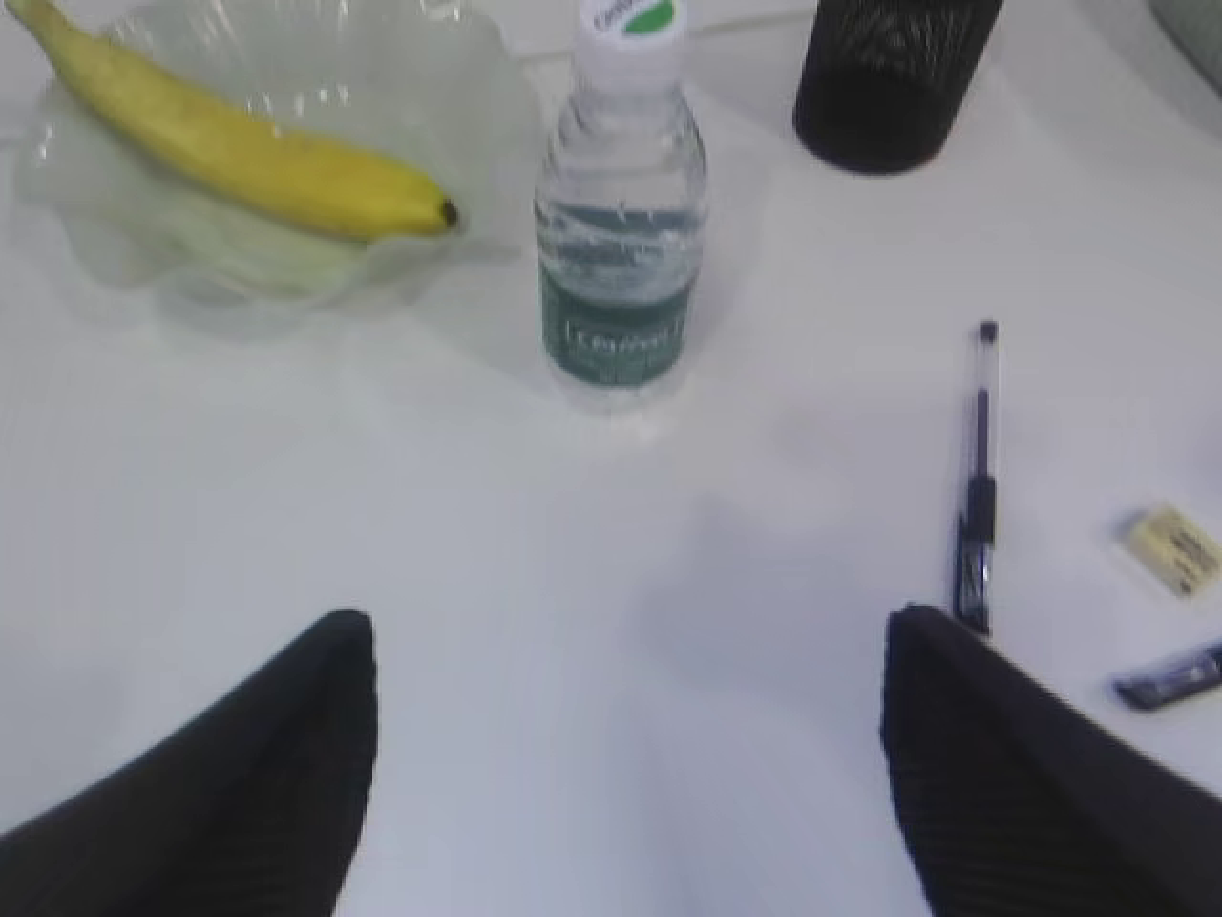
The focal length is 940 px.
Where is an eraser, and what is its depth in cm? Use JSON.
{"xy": [1173, 549], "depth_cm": 35.9}
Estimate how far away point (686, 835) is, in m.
0.313
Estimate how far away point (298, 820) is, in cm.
9.6
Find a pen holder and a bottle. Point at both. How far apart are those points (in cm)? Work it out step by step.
Pen holder: pixel (888, 71), depth ≈ 42.7 cm
Bottle: pixel (621, 176), depth ≈ 28.8 cm
Offset in the image plane ≈ 14.8 cm
Depth offset = 42.7 − 28.8 = 13.9 cm
Straight-line distance = √(offset in the image plane² + depth offset²) = √(14.8² + 13.9²) = 20.3 cm
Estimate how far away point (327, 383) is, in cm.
40.4
